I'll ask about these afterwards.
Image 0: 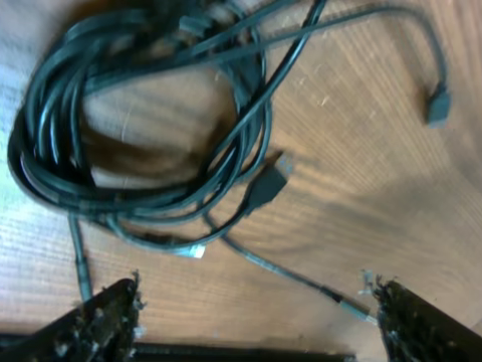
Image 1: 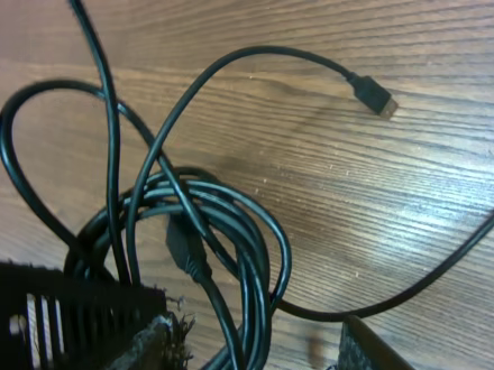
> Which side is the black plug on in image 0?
Right.
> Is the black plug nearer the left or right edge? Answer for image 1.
Right.
